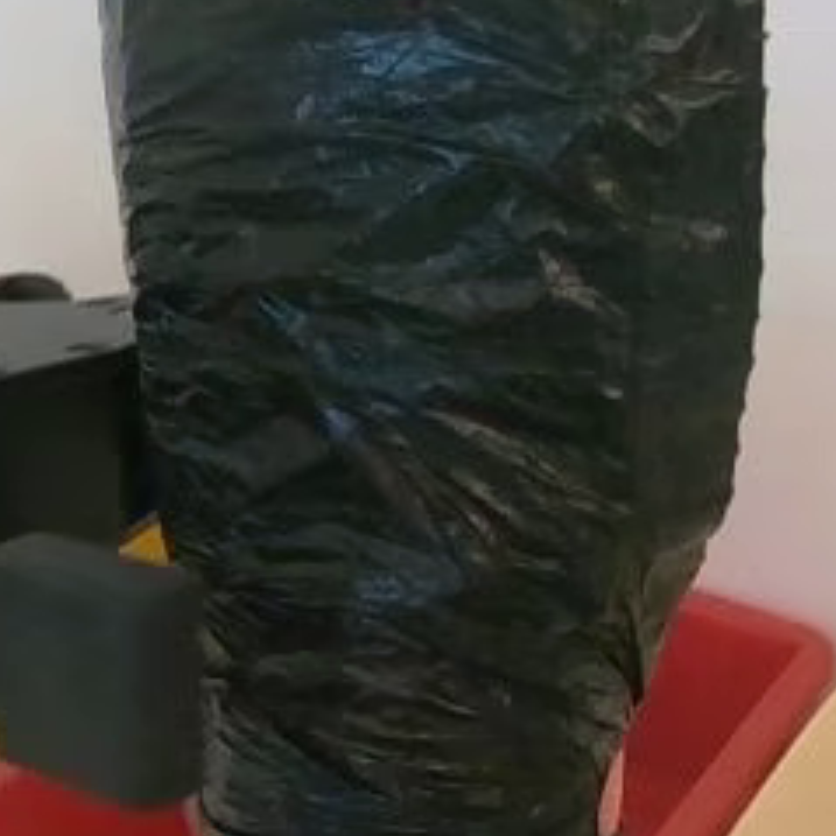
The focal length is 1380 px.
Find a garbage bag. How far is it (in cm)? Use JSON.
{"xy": [431, 36], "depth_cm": 10.1}
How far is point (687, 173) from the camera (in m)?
0.11
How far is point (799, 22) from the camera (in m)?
0.35
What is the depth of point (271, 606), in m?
0.13
